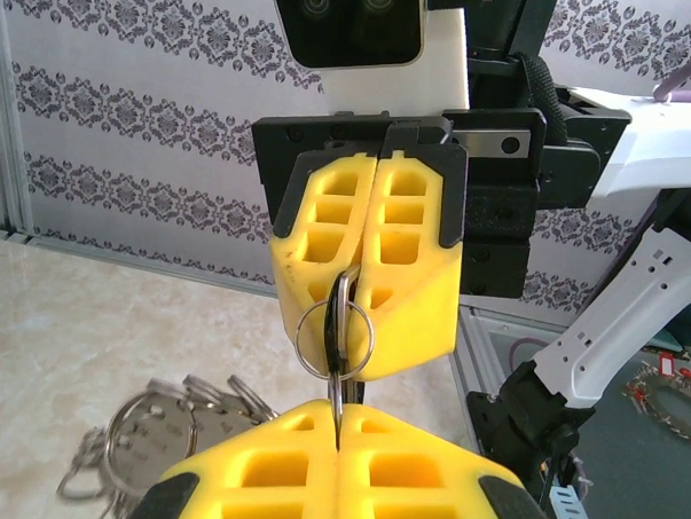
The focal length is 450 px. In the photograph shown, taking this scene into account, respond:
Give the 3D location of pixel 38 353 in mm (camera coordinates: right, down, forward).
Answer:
(-363, 111, 518)

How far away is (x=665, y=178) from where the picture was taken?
0.299 meters

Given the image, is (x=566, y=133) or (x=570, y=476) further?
(x=570, y=476)

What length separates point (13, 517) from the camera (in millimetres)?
380

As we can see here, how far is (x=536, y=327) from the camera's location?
0.841 metres

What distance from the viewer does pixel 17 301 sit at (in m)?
0.571

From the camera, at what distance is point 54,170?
693 millimetres

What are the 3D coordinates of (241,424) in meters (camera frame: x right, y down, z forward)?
(-0.119, 0.188, 0.508)

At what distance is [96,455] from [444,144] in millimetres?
474

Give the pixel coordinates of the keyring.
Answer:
(159, 437)

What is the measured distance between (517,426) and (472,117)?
1.531 feet

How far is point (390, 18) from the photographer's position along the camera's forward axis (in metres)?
0.128

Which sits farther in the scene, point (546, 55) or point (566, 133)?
point (546, 55)

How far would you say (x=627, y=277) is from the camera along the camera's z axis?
0.437 meters

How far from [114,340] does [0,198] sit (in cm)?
34.2

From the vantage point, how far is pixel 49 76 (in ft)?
2.023

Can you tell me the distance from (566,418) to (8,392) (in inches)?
23.50

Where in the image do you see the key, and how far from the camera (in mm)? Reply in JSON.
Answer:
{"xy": [340, 329], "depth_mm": 101}

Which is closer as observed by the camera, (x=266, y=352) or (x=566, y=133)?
(x=566, y=133)
